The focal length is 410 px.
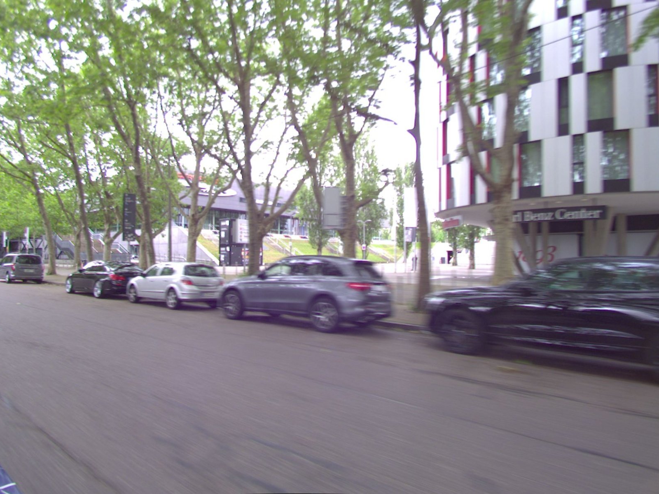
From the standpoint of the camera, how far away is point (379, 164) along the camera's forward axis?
79.1ft

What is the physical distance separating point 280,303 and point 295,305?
0.41m

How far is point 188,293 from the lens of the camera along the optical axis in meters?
11.8

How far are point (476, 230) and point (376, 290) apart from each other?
161 feet

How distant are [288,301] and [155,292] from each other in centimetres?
573

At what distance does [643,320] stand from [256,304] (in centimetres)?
719

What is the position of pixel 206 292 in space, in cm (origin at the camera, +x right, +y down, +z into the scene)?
(-372, 133, 1214)

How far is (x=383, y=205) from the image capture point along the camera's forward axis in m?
21.6

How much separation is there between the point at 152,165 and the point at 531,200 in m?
28.1

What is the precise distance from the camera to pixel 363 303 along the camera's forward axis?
837cm

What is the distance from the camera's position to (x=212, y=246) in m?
65.6

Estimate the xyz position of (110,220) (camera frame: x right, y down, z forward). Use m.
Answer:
(-21.80, -2.61, 39.24)

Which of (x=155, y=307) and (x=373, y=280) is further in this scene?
(x=155, y=307)

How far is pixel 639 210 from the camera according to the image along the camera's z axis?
2679cm

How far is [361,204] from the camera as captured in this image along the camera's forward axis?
7656cm

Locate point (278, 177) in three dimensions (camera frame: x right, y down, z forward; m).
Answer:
(-3.36, -4.42, 26.61)

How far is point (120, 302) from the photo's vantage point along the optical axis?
1329cm

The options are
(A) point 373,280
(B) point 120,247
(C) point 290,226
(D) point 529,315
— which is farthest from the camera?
(B) point 120,247

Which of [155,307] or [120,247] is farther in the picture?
[120,247]

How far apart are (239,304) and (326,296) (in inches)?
95.5

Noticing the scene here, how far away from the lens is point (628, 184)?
2105 centimetres

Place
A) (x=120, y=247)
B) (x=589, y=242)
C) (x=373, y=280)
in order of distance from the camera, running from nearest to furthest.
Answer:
(x=373, y=280), (x=589, y=242), (x=120, y=247)
